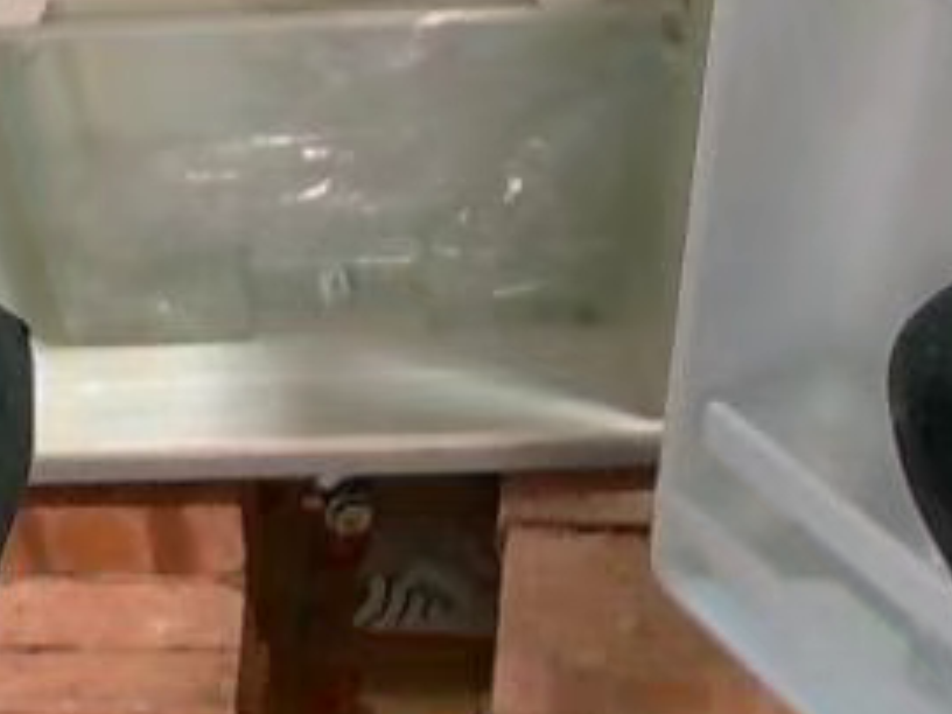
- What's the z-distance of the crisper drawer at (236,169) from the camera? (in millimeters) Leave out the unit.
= 810
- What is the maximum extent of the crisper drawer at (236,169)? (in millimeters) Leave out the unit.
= 360
